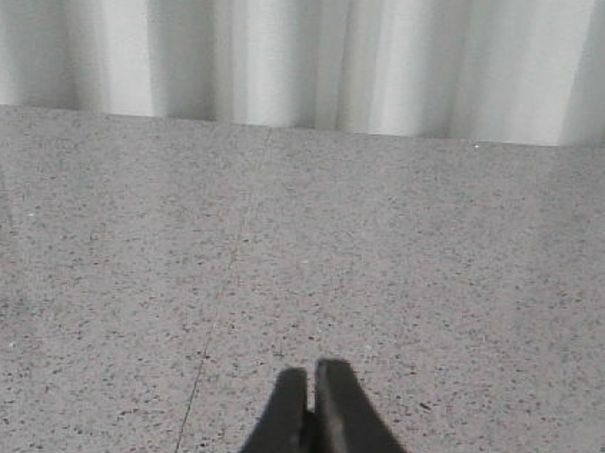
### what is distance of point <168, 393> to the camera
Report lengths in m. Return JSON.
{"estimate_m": 0.374}

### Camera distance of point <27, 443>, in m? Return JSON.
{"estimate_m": 0.343}

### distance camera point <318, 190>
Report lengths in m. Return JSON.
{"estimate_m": 0.579}

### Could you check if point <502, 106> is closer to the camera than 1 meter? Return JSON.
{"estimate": true}

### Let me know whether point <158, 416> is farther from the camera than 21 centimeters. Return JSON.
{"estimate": true}

